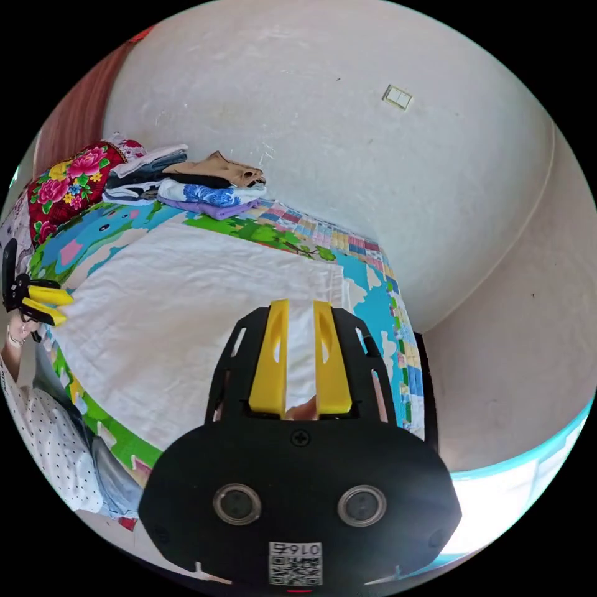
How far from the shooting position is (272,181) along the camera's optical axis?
32.14 inches

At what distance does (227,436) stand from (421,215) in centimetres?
116.4

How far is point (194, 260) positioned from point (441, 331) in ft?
6.15

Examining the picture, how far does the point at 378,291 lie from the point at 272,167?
0.83 metres

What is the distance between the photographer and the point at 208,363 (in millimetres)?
250

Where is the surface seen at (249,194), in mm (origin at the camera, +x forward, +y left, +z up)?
(654, 228, 480)

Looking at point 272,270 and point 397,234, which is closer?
point 272,270

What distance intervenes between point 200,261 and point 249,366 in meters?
0.40

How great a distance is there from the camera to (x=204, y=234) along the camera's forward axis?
1.449 feet

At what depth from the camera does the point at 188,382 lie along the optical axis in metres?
0.22

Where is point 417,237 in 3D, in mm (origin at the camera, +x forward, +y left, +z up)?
(883, -708, 412)

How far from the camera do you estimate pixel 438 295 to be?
1157 millimetres

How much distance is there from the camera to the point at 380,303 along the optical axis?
538 mm

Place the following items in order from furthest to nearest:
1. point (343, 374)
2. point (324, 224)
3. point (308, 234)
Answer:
point (324, 224) > point (308, 234) > point (343, 374)

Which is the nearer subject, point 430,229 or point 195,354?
point 195,354

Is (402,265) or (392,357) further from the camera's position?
(402,265)

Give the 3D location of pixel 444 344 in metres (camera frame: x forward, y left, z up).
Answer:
(1.231, -1.286, -0.350)

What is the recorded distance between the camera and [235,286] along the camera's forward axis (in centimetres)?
36.2

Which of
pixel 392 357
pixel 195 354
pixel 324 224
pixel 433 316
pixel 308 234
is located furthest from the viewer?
pixel 433 316

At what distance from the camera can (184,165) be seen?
542 millimetres

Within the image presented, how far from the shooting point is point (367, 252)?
794 millimetres

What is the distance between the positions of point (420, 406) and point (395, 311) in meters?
0.31

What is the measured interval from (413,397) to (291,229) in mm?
755
